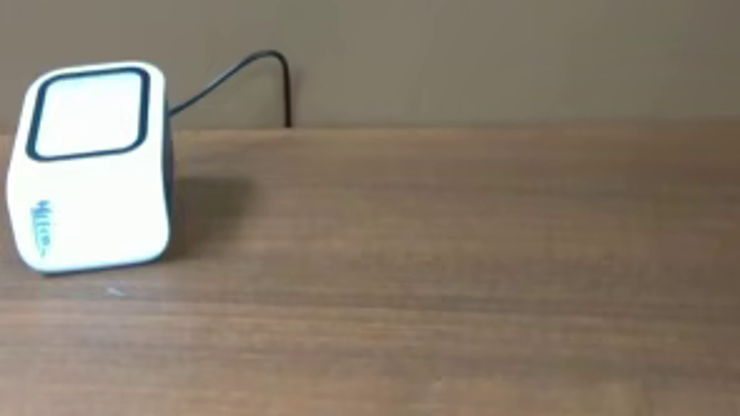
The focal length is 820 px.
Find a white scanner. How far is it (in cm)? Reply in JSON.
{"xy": [91, 161], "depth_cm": 46.7}
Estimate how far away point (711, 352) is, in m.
0.380
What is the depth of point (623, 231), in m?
0.477
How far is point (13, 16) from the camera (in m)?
0.630
